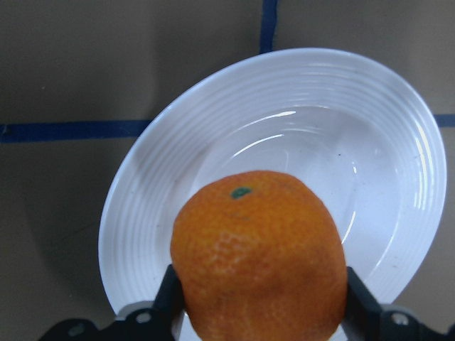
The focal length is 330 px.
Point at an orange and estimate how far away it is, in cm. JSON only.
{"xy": [258, 257], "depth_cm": 12.1}
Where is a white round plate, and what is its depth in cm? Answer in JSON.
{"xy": [324, 116], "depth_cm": 18.6}
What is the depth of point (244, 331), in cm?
12.1
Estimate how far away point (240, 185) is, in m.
0.148
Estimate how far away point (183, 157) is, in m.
0.167
